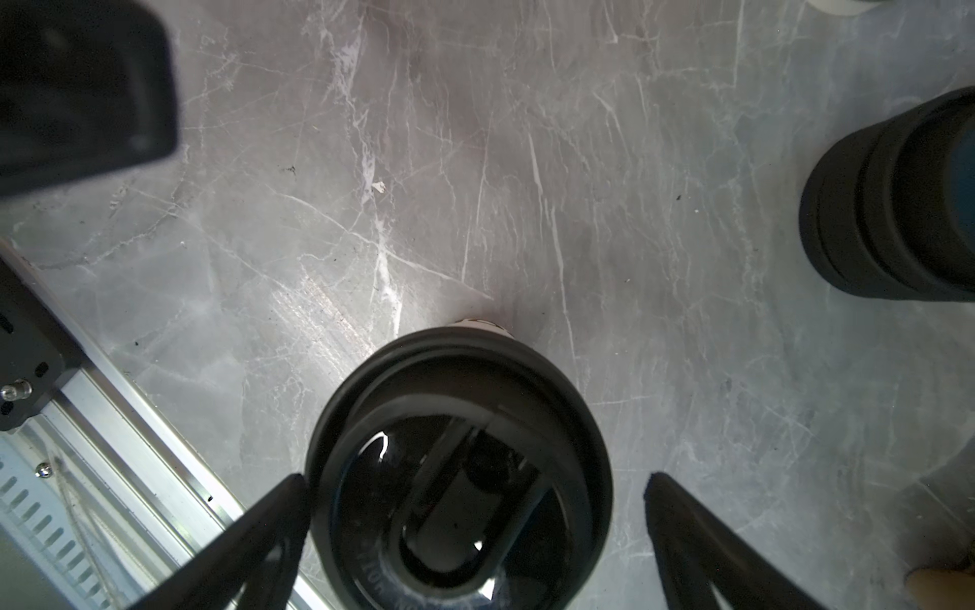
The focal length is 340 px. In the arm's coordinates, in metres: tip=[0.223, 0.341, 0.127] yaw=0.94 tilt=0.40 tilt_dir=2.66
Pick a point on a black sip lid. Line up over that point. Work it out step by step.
Black sip lid: pixel (458, 422)
Where the gripper would land: (472, 490)
Offset right in the picture ≈ -0.003 m
Offset up in the picture ≈ 0.023 m
Picture right, in the arm's axes = (cos(yaw), sin(yaw)) = (cos(0.94), sin(0.94)) = (0.590, 0.808)
Picture up, in the arm's axes = (-sin(yaw), cos(yaw)) = (-0.808, 0.590)
Move = offset right × picture right + offset up × picture up = -0.003 × (0.590, 0.808) + 0.023 × (-0.808, 0.590) = (-0.020, 0.011) m
Goal = tip + move = (0.223, 0.341) + (-0.020, 0.011) = (0.203, 0.352) m
Length of the move = √((-0.020)² + 0.011²) = 0.023 m
Lined up to begin with (within 0.02 m)? 0.023 ≥ 0.02, so no
